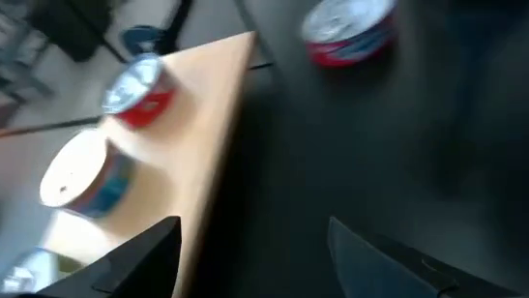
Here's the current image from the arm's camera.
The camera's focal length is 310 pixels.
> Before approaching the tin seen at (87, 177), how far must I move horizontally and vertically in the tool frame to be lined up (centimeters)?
Left 14.0 cm and down 4.1 cm.
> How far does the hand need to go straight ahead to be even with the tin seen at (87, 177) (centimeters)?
About 16.7 cm.
